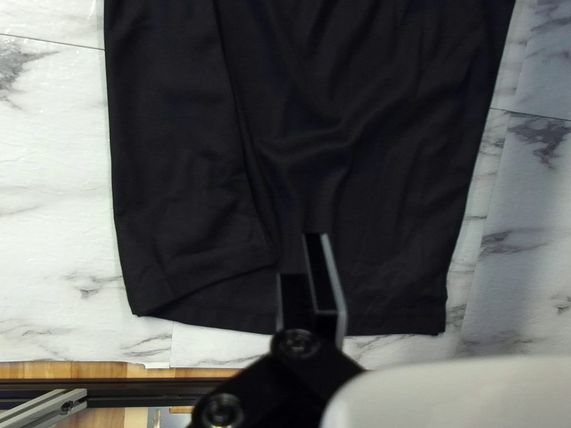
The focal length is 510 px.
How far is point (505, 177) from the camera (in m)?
0.507
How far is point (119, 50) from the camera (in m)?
0.400
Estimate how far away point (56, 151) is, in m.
0.412
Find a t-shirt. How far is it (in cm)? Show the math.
Pixel: (364, 156)
Edges: (112, 159), (475, 159)
Span in the image = 475 − 112 = 363 px
Actual span ≈ 34.0 cm
Distance = focal length × actual span ÷ span in the image = 510 × 34.0 ÷ 363 = 47.8 cm
